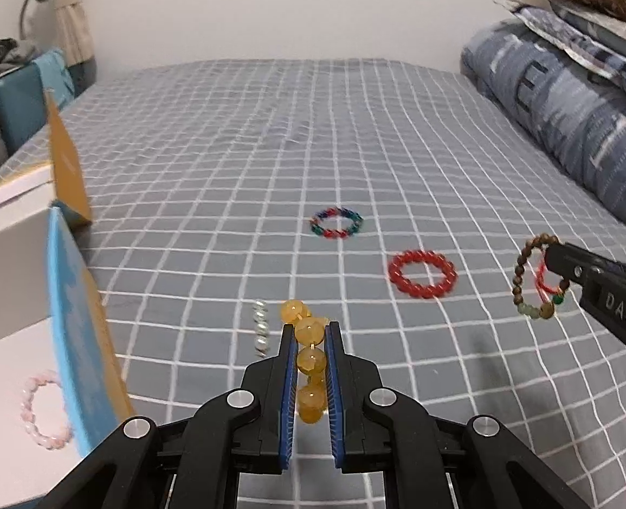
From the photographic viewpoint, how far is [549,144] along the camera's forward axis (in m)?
0.677

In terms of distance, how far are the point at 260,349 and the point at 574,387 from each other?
1.035 feet

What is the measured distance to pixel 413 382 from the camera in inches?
10.08

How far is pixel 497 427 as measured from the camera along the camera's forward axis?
0.201 ft

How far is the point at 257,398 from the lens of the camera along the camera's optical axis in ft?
0.248

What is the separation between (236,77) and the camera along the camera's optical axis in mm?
922

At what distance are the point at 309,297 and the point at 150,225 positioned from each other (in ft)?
0.810

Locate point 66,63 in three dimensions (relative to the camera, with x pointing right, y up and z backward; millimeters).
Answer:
(-898, 702, -816)

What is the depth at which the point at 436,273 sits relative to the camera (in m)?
0.360

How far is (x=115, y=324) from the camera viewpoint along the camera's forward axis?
28.4 centimetres

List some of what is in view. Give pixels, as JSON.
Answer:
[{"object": "yellow bead bracelet", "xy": [307, 335]}, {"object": "pink bracelet", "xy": [41, 408]}]

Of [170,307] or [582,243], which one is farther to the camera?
[582,243]

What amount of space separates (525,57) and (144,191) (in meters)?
1.009

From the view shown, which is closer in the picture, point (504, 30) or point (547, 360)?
point (547, 360)

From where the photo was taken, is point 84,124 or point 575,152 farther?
point 84,124

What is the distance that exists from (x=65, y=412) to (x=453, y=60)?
1402 mm

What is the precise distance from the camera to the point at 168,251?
1.210 ft

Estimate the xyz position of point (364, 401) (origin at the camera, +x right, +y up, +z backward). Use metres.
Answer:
(0.013, -0.036, -0.075)
